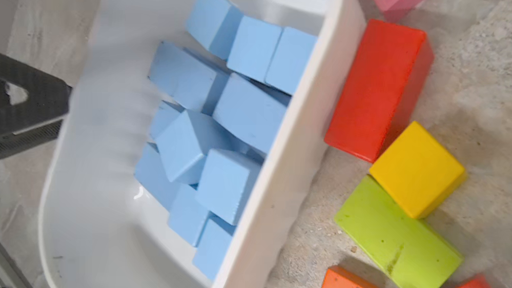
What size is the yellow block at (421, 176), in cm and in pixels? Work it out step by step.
True span ≈ 3.3 cm
Opposite edges: (390, 144), (444, 199)
Span in the image = √((444 - 390)² + (199 - 144)²) = 77 px
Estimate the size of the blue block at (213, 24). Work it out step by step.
True span ≈ 2.9 cm
Opposite edges: (203, 45), (226, 0)
Span in the image = √((226 - 203)² + (45 - 0)²) = 51 px
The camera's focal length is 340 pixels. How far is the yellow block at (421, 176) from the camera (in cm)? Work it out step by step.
Depth = focal length × true span / span in the image = 340 × 3.3 / 77 = 14.6 cm
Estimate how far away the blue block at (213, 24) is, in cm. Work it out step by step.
Depth = focal length × true span / span in the image = 340 × 2.9 / 51 = 19.3 cm
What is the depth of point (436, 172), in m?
0.150
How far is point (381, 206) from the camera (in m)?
0.176
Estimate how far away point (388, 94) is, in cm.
16.2
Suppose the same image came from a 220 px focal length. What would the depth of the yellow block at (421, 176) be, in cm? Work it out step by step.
Depth = focal length × true span / span in the image = 220 × 3.3 / 77 = 9.4 cm
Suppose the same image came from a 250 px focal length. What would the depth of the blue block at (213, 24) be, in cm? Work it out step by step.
Depth = focal length × true span / span in the image = 250 × 2.9 / 51 = 14.2 cm
